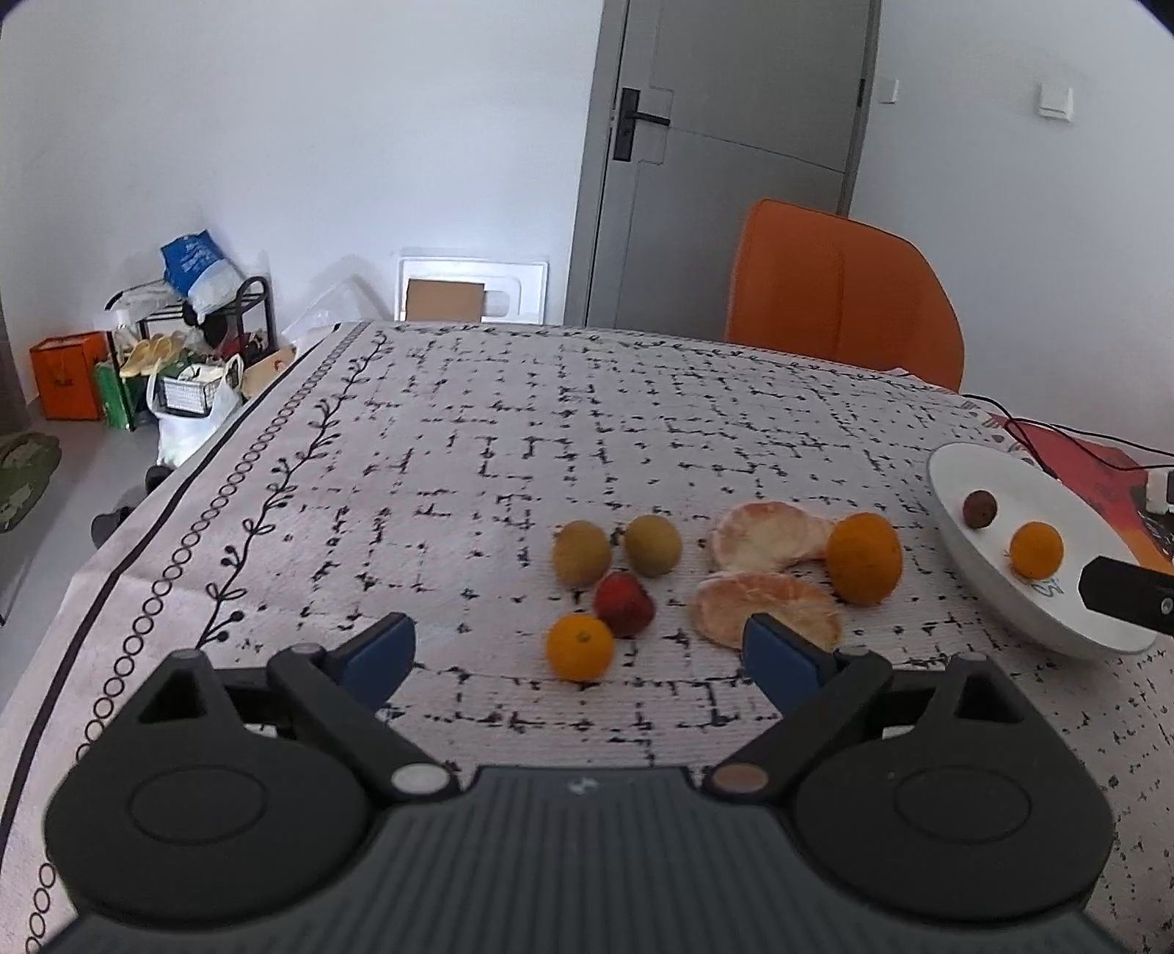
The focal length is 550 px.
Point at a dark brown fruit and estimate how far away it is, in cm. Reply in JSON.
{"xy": [979, 508], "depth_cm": 28.2}
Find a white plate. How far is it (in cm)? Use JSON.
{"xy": [976, 558], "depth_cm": 22.0}
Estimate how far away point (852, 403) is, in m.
0.425
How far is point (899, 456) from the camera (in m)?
0.364
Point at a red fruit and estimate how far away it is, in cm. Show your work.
Position in the image: (623, 605)
Edge pixels: (601, 580), (644, 629)
Apparent size = √((644 - 601)² + (629 - 580)²) = 65 px
Real size ≈ 2.5 cm
Depth = focal length × real size / apparent size = 550 × 2.5 / 65 = 21.2 cm
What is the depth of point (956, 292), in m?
1.028
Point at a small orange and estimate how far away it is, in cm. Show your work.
Position in the image: (580, 645)
Edge pixels: (545, 647), (614, 647)
Apparent size = 614 - 545 = 69 px
Real size ≈ 2.4 cm
Depth = focal length × real size / apparent size = 550 × 2.4 / 69 = 19.1 cm
